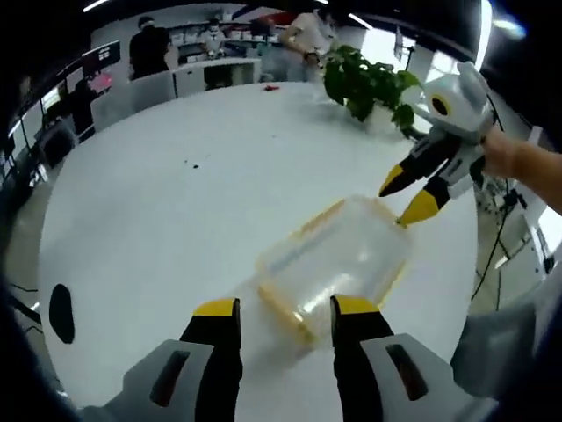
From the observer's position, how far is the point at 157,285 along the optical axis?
181 mm

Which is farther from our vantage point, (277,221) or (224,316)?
(277,221)

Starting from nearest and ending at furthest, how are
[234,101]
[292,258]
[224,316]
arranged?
[224,316]
[292,258]
[234,101]

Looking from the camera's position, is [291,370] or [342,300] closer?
[342,300]

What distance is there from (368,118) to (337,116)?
137 millimetres

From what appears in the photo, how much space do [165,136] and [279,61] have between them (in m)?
2.728

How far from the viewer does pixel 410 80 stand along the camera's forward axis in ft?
1.364

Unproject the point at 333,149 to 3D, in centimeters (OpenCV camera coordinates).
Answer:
(11.8, -15.7, 44.0)

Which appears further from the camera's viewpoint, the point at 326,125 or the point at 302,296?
the point at 326,125

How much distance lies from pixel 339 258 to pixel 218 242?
0.167 meters

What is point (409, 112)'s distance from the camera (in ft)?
1.510

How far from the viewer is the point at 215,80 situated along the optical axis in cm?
250.4

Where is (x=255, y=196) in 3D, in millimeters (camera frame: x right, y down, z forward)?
(-50, -25, 300)

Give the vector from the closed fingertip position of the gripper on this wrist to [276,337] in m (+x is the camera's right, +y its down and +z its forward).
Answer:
(-0.008, 0.087, 0.047)

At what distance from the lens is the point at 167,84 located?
0.595 m

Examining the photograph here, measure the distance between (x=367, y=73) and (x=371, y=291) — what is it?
0.581 metres

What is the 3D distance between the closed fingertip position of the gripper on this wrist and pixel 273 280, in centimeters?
9.8

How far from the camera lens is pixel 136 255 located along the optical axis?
197 millimetres

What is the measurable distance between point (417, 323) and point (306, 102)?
0.802 metres

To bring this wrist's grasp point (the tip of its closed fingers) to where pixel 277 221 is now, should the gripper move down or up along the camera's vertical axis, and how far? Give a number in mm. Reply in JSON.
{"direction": "up", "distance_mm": 37}

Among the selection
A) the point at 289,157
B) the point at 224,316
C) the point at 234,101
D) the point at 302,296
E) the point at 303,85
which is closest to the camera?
the point at 224,316

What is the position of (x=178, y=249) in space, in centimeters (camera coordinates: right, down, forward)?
(-14.5, 5.1, 21.9)

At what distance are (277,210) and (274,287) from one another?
119 mm

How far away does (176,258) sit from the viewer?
0.211m

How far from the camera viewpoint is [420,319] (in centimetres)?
19.0

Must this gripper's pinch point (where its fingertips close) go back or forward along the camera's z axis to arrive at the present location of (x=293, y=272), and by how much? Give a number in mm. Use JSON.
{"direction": "forward", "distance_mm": 102}

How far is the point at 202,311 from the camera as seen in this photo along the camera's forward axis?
0.084 meters
